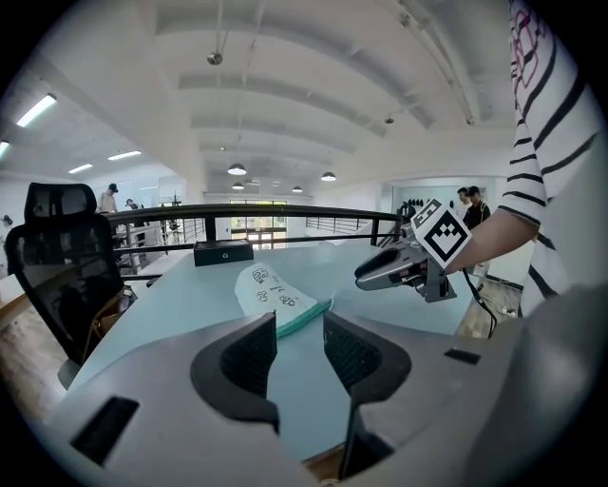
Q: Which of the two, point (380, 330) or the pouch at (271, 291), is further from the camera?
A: I'd go with the pouch at (271, 291).
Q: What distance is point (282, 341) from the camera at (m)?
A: It's roughly 0.216 metres from the lens.
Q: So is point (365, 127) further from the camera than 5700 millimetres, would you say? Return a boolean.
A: false
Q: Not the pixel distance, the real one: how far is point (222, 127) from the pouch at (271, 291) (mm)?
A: Estimated: 5251 millimetres.
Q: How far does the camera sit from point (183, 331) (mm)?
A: About 198 millimetres.
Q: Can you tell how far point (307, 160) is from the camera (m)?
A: 5.472 metres.
